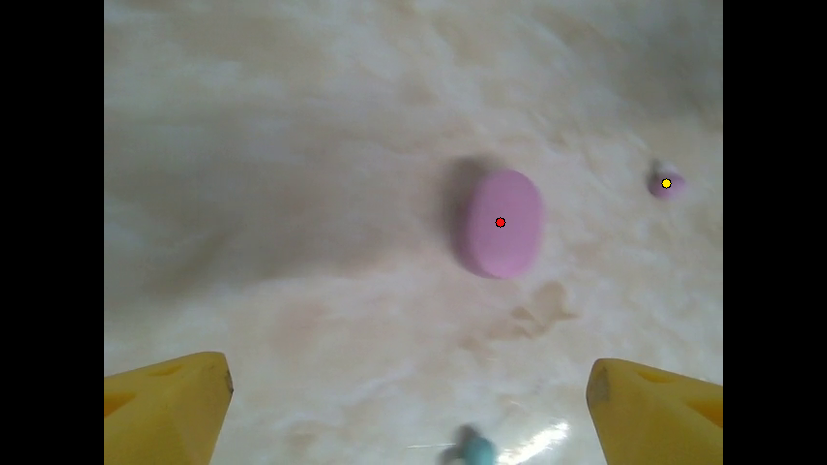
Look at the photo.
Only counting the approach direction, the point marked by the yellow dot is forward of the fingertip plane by 177 mm.
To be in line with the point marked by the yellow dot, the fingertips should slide 173 mm right.
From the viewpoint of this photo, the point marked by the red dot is 201 mm away.
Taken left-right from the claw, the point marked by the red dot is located 48 mm right.
